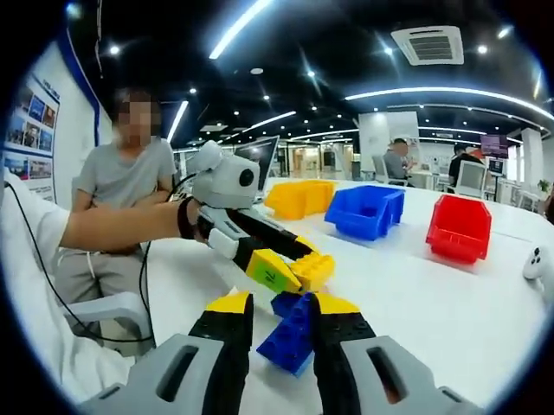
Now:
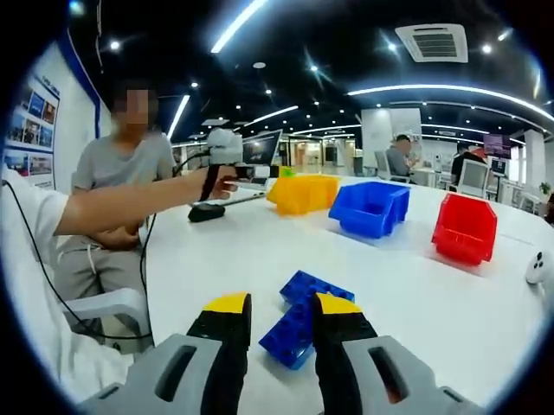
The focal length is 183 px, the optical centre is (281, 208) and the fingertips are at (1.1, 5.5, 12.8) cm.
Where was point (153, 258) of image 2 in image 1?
[154, 263]
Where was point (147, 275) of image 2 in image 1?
[149, 279]
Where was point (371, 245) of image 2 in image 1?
[367, 247]
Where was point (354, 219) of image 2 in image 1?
[349, 222]
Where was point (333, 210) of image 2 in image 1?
[329, 214]
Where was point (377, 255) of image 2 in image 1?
[373, 256]
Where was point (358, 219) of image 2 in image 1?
[353, 222]
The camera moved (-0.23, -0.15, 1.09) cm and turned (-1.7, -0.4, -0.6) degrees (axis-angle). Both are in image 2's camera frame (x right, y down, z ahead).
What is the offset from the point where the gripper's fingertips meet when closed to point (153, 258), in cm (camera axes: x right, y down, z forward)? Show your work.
Match in image 1: (154, 263)
Lens distortion: too large to triangulate
Estimated depth ≈ 25.0 cm
Right of the camera ≈ -22.0 cm
Down from the camera ≈ 8.5 cm
Offset = (right, down, depth) - fingertips = (-22.0, 8.5, 25.0) - (1.1, 5.5, 12.8) = (-23.1, 3.0, 12.2) cm
Is that point where the fingertips would close? no
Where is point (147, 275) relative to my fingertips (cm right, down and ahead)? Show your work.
Match in image 1: (149, 279)
Lens distortion: too large to triangulate
Estimated depth ≈ 20.2 cm
Right of the camera ≈ -19.6 cm
Down from the camera ≈ 9.8 cm
Offset = (right, down, depth) - fingertips = (-19.6, 9.8, 20.2) - (1.1, 5.5, 12.8) = (-20.7, 4.3, 7.4) cm
Is that point where the fingertips would close? no
